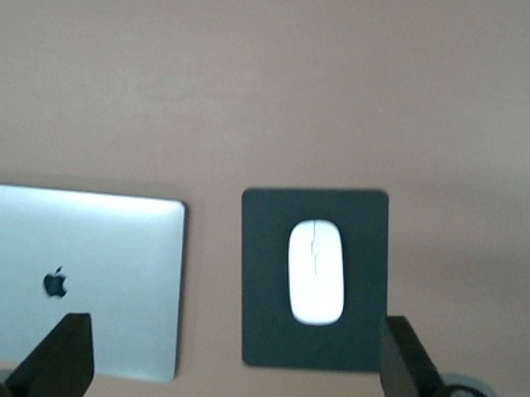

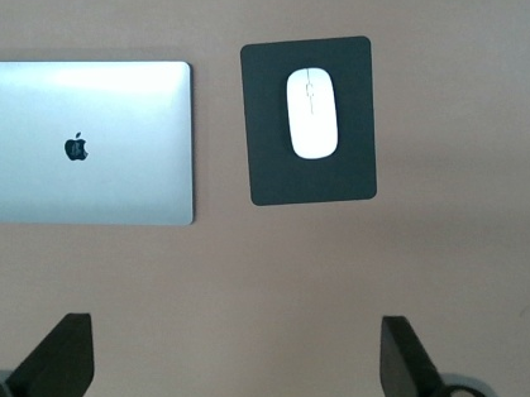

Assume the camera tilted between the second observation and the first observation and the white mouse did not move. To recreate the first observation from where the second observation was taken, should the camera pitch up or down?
up
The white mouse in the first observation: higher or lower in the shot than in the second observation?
lower
